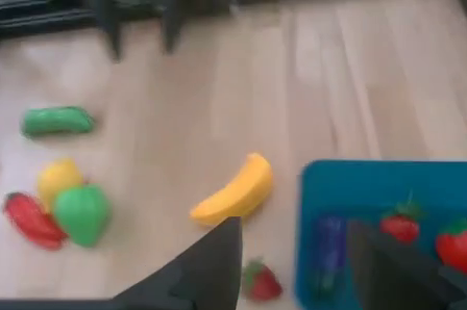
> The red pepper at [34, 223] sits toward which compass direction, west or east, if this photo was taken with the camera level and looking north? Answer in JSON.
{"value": "west"}
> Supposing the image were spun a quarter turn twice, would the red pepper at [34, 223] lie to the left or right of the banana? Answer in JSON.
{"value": "right"}
